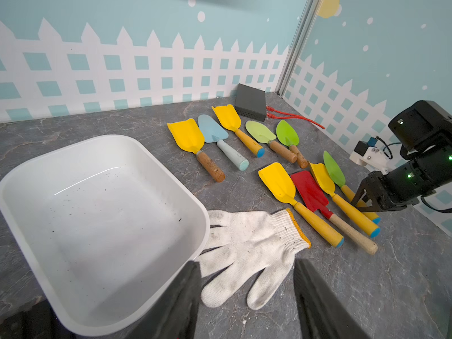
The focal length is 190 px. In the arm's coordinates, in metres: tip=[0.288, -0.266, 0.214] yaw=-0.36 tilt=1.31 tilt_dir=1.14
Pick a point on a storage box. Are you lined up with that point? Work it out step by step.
Storage box: pixel (94, 223)
Spot straight below the gripper: (204, 338)
Offset right in the picture ≈ -0.180 m
Offset up in the picture ≈ 0.114 m
Picture right, in the arm's axes = (cos(yaw), sin(yaw)) = (cos(-0.36), sin(-0.36)) = (0.936, -0.352)
Picture up, in the arm's axes = (-sin(yaw), cos(yaw)) = (0.352, 0.936)
Move = offset right × picture right + offset up × picture up = -0.180 × (0.936, -0.352) + 0.114 × (0.352, 0.936) = (-0.128, 0.170) m
Goal = tip + move = (0.288, -0.266) + (-0.128, 0.170) = (0.160, -0.096) m
Length of the move = √((-0.128)² + 0.170²) = 0.213 m
Lined up (within 0.02 m)? 0.213 ≥ 0.02, so no
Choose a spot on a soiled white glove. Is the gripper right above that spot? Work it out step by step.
Soiled white glove: pixel (249, 234)
Spot straight below the gripper: (204, 338)
Offset right in the picture ≈ 0.057 m
Offset up in the picture ≈ 0.128 m
Picture right, in the arm's axes = (cos(yaw), sin(yaw)) = (cos(-0.36), sin(-0.36)) = (0.936, -0.352)
Picture up, in the arm's axes = (-sin(yaw), cos(yaw)) = (0.352, 0.936)
Move = offset right × picture right + offset up × picture up = 0.057 × (0.936, -0.352) + 0.128 × (0.352, 0.936) = (0.098, 0.100) m
Goal = tip + move = (0.288, -0.266) + (0.098, 0.100) = (0.386, -0.166) m
Length of the move = √(0.098² + 0.100²) = 0.140 m
Lined up (within 0.02 m)? 0.140 ≥ 0.02, so no
